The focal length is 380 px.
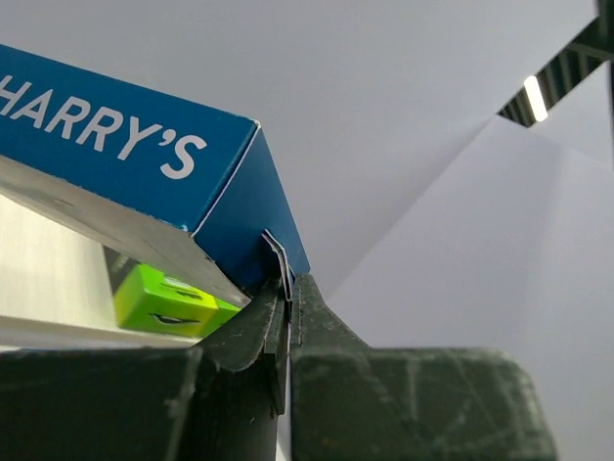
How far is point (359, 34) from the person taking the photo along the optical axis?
0.633 m

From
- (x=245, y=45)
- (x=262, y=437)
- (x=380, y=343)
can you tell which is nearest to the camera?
(x=262, y=437)

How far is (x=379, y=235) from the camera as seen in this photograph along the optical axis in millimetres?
993

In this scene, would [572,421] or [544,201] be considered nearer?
[572,421]

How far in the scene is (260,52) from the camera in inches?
22.94

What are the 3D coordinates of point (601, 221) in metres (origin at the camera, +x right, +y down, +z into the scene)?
(0.545, -0.016, 0.698)

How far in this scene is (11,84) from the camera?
0.115m

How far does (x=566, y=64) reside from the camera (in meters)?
2.337

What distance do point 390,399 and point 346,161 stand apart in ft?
2.547

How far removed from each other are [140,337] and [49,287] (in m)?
0.104

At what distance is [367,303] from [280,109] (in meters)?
0.531

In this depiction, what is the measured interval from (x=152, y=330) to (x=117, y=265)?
9.0 centimetres

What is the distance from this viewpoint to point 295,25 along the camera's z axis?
582 millimetres

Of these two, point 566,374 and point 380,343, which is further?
point 380,343

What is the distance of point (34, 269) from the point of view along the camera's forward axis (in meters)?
0.390

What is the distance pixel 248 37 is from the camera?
563 mm

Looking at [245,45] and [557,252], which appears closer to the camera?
[245,45]

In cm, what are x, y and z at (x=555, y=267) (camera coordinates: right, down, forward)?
(47.2, 7.1, 71.7)

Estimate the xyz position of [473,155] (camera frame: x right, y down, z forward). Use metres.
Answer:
(0.395, -0.178, 0.904)

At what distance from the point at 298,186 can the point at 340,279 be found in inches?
13.93

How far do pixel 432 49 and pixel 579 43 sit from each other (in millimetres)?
2263

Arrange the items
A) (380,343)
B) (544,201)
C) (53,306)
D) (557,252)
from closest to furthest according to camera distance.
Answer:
(53,306) < (557,252) < (544,201) < (380,343)

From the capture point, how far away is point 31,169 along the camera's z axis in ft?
0.339
